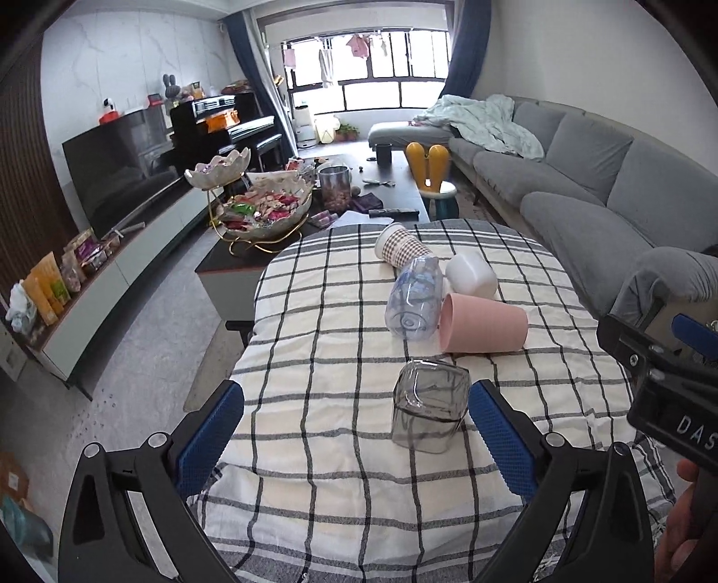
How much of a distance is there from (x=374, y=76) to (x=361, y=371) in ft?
16.302

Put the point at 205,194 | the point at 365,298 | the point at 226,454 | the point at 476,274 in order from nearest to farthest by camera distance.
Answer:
the point at 226,454 → the point at 476,274 → the point at 365,298 → the point at 205,194

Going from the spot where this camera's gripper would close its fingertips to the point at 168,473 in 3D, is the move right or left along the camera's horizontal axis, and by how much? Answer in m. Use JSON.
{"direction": "left", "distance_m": 0.050}

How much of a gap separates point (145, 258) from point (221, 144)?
4.069 feet

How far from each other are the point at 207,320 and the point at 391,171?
1135 millimetres

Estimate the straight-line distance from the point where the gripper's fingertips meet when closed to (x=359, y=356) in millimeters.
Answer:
225

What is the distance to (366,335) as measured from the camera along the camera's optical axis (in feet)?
1.240

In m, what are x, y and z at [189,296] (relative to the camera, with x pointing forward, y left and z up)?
(1.319, 0.919, 0.045)

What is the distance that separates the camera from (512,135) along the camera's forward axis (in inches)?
61.33

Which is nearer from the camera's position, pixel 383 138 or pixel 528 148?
pixel 528 148

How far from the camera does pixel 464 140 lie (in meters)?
1.796

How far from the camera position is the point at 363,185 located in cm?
107.6

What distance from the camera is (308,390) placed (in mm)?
321

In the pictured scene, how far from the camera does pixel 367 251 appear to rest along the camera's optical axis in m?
0.527

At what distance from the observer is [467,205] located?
70.21 inches

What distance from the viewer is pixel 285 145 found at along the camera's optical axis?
2.852m

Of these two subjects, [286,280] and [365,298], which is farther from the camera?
[286,280]

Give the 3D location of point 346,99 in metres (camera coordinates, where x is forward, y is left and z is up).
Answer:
(3.749, 0.173, 3.501)

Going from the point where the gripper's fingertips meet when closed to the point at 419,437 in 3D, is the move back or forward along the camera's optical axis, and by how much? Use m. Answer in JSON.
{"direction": "forward", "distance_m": 0.099}

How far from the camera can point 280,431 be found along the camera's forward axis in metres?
0.284

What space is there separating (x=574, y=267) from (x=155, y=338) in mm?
1793

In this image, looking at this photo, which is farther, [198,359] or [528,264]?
[198,359]

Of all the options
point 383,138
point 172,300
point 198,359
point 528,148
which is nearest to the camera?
point 198,359

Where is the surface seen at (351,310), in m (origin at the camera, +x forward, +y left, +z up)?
(0.417, 0.007, -0.009)

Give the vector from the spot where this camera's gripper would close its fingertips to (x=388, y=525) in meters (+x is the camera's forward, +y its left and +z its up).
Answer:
(0.067, -0.030, -0.173)

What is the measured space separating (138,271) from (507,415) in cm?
178.1

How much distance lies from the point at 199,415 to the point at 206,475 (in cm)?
2.0
